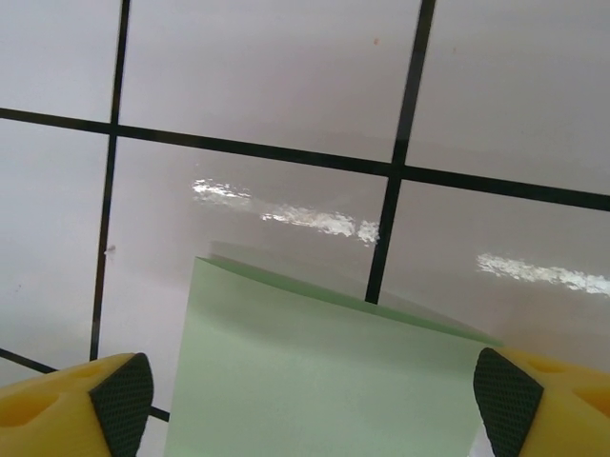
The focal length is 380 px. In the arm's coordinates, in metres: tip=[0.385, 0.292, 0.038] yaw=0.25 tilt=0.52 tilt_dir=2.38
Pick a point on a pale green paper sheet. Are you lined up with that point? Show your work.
Pale green paper sheet: pixel (289, 375)
Going straight down, the gripper lands at: (335, 341)
Offset right in the image ~ -0.016 m
Offset up in the image ~ -0.013 m
Image right, in the arm's axes = (cos(yaw), sin(yaw)) = (cos(0.25), sin(0.25)) = (0.969, 0.247)
Image up, in the arm's axes = (-sin(yaw), cos(yaw)) = (-0.247, 0.969)
Move = offset right * image right + offset up * image up = -0.016 * (0.969, 0.247) + (-0.013) * (-0.247, 0.969) = (-0.012, -0.017) m
Goal = tip + move = (0.385, 0.292) + (-0.012, -0.017) = (0.373, 0.275) m
Length of the move = sqrt((-0.012)**2 + (-0.017)**2) = 0.021 m
Lined up (within 0.02 m)? 0.021 >= 0.02, so no
